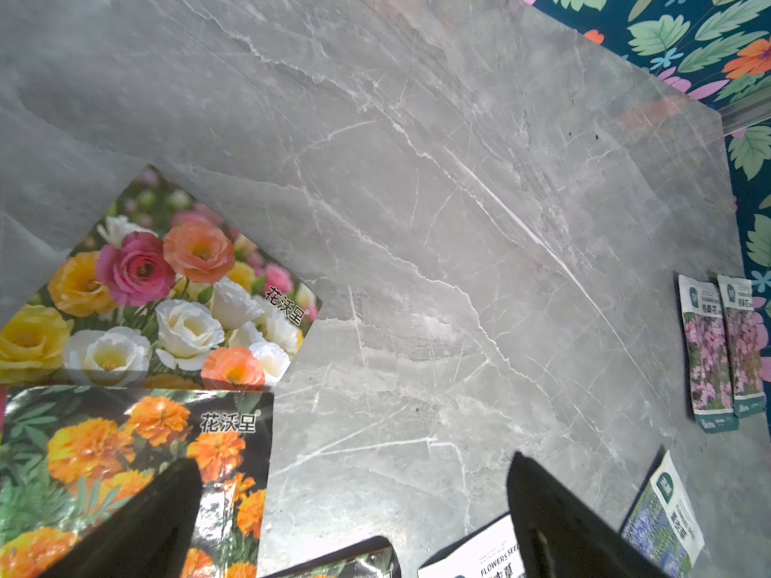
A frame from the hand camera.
> Tell me the gap between the fingertips and the marigold packet seen at (x=128, y=475).
a. 0.583 meters b. 0.125 meters c. 0.270 meters d. 1.259 meters
b
